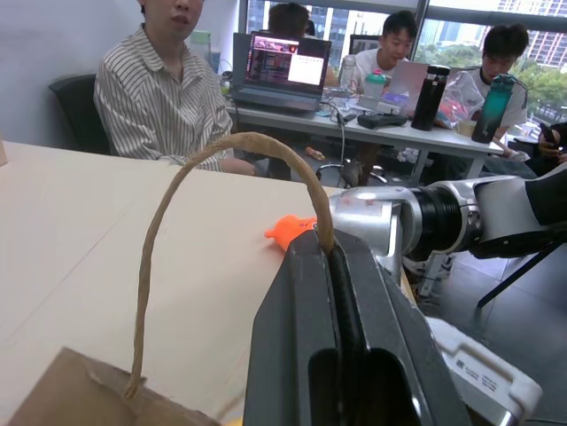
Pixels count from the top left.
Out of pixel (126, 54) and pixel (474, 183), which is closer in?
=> Pixel (474, 183) is closer to the camera.
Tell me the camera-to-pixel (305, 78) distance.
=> Close to 123.6 centimetres.
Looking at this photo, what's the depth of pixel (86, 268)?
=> Depth: 46.0 centimetres.
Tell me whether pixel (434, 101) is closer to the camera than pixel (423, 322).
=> no
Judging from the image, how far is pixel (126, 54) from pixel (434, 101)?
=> Best guess: 90.5 centimetres.
